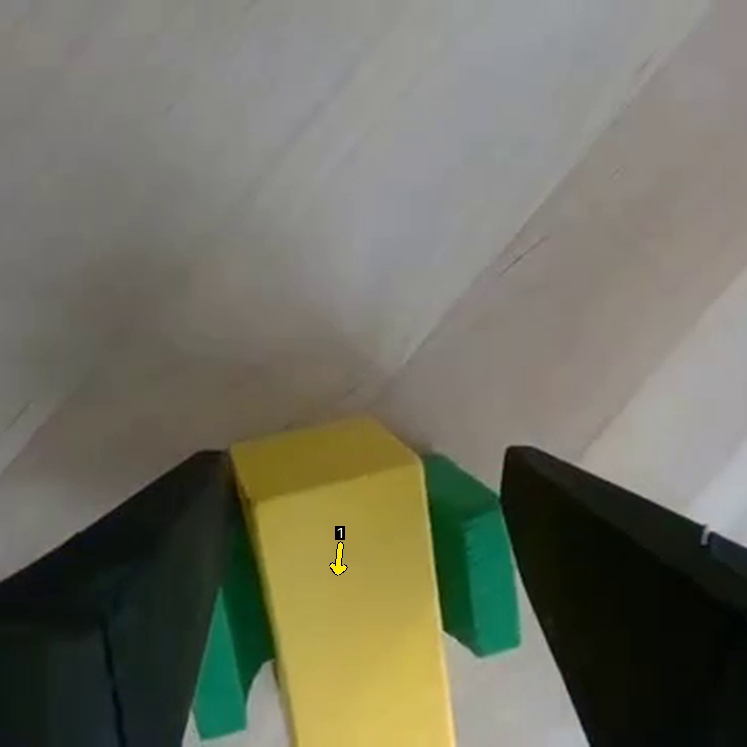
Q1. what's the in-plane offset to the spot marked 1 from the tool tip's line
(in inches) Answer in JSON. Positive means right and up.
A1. {"right_in": -0.1, "up_in": -0.6}

